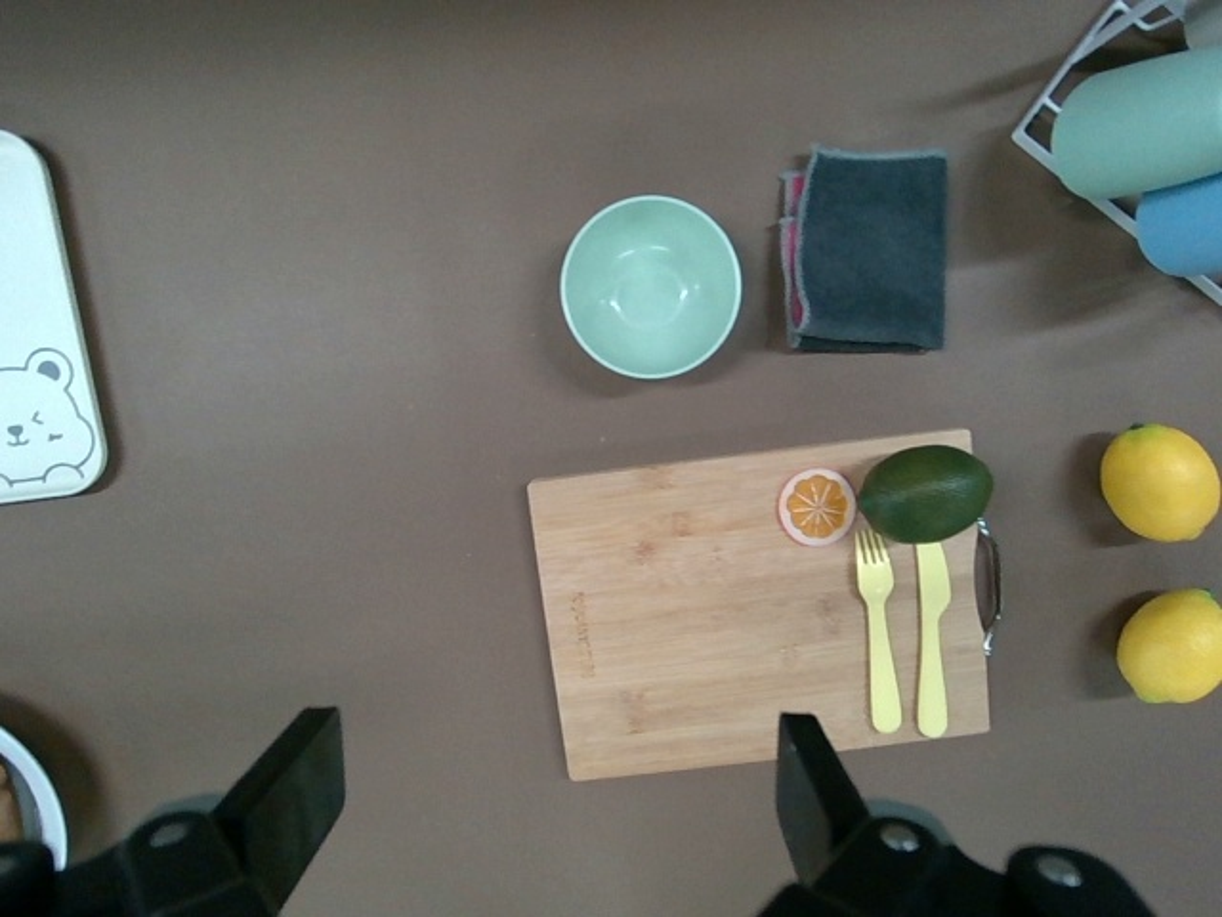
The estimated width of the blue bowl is 121 millimeters.
